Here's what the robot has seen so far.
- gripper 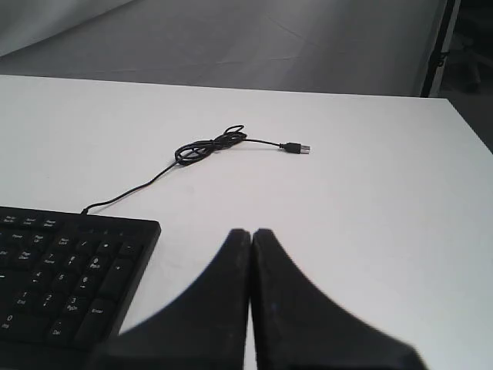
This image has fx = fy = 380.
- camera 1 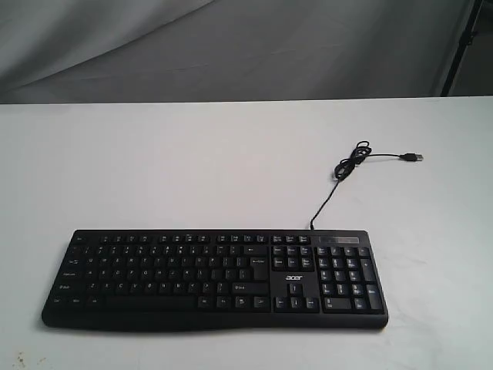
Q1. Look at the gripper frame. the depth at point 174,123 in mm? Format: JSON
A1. {"estimate_mm": 565}

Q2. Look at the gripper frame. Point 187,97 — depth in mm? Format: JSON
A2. {"estimate_mm": 644}

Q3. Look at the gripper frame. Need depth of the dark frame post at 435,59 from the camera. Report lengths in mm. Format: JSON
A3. {"estimate_mm": 1046}

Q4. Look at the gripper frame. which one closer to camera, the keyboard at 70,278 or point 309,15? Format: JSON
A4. {"estimate": "keyboard at 70,278"}

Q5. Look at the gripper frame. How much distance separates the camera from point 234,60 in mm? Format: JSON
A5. {"estimate_mm": 1128}

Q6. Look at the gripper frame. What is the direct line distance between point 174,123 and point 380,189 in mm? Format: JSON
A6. {"estimate_mm": 303}

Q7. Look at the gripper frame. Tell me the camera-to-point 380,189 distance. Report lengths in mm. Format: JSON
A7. {"estimate_mm": 445}

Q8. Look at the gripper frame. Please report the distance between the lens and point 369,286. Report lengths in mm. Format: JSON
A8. {"estimate_mm": 330}

